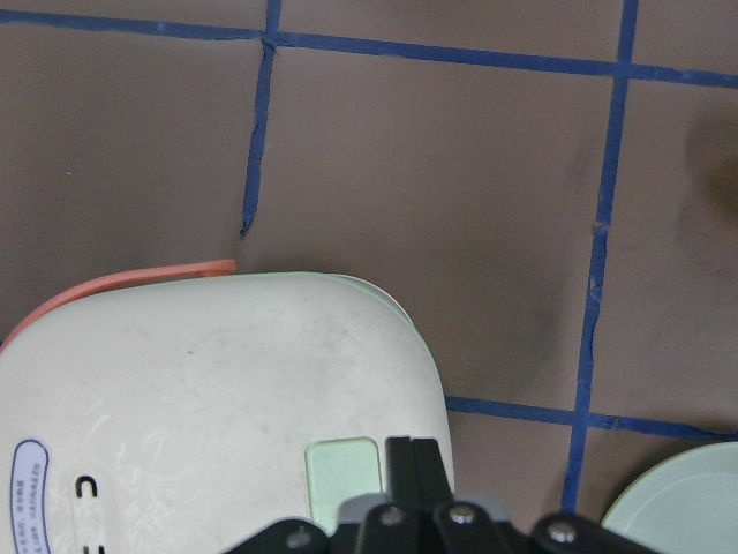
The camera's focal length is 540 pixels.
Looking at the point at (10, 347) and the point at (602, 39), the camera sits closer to the point at (10, 347).
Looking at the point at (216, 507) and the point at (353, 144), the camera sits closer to the point at (216, 507).
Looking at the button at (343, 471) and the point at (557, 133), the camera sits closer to the button at (343, 471).
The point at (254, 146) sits 0.378 m from the camera.
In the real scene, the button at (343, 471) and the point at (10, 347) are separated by 0.132 m, point to point.
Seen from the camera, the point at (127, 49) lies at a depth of 0.381 m.
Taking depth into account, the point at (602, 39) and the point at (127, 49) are 0.331 m apart.
